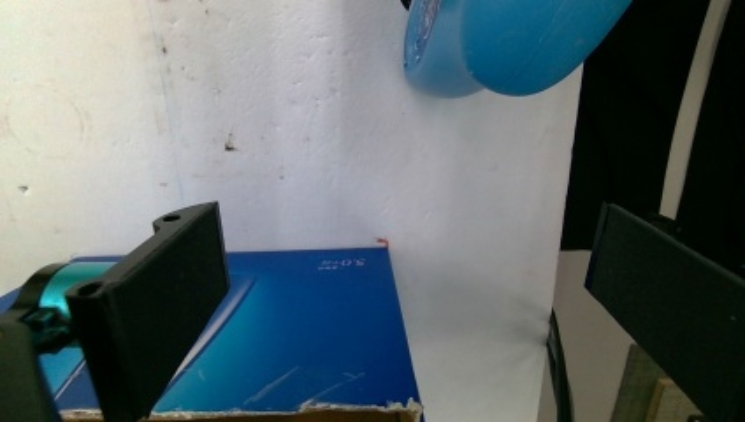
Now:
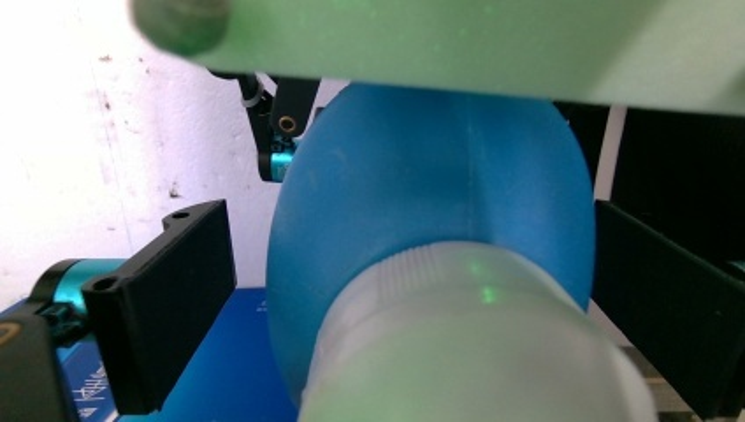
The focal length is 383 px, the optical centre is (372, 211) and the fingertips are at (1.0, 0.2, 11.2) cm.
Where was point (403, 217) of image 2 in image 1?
out of view
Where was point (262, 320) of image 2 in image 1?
[328, 277]
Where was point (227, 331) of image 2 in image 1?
[283, 286]
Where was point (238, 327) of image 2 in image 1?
[300, 284]
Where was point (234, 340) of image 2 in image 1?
[293, 294]
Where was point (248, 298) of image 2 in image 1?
[305, 259]
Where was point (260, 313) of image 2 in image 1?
[323, 271]
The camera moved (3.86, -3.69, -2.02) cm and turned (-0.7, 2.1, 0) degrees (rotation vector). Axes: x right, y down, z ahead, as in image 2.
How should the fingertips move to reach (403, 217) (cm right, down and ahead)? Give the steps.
In image 1: out of view, so can't triangulate
Depth by eye: about 6.3 cm
Right of the camera = (x - centre x) * depth / focal length = (403 - 372) * 6.3 / 383 = 0.5 cm
Down from the camera = (y - centre y) * depth / focal length = (217 - 211) * 6.3 / 383 = 0.1 cm
From the fingertips = (right, down, depth) - fingertips = (0.5, 0.1, 6.3) - (1.0, 0.2, 11.2) = (-0.5, -0.1, -4.9) cm
Between the fingers? maybe
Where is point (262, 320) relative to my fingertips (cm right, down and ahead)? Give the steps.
In image 1: (328, 277)
Lens distortion: small
Without the rotation = (328, 277) rotated by (0.7, -2.1, 0) degrees = (314, 273)
Disparity in x = 314 - 262 = 52 px
Pixels from centre = 314 - 372 = -58 px
Depth = (focal length * move right - pixels from centre * move ahead) / disparity = (383 * 3.86 - (-58) * (-2.02)) / 52 = (1478.38 - 117.16) / 52 = 1361.22 / 52 = 26.2 cm
Right of the camera = (x - centre x) * depth / focal length = (262 - 372) * 26.2 / 383 = -7.5 cm
Down from the camera = (y - centre y) * depth / focal length = (320 - 211) * 26.2 / 383 = 7.5 cm
From the fingertips = (right, down, depth) - fingertips = (-7.5, 7.5, 26.2) - (1.0, 0.2, 11.2) = (-8.5, 7.3, 15.0) cm
Between the fingers? no
